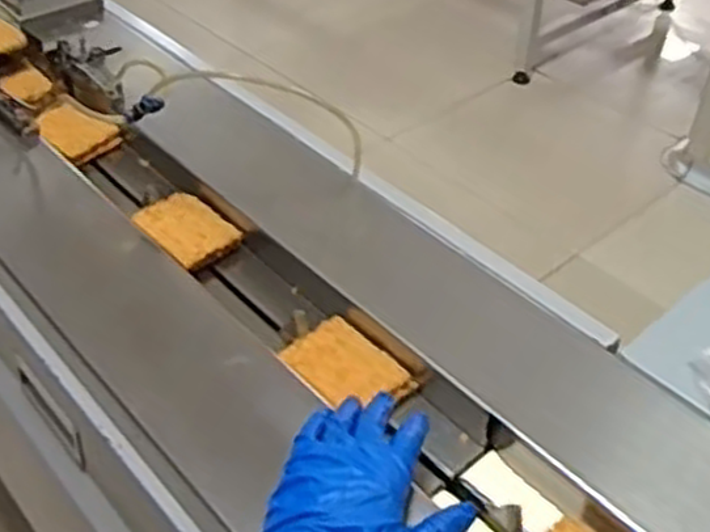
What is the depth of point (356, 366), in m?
0.712
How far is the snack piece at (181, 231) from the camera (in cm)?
85.8
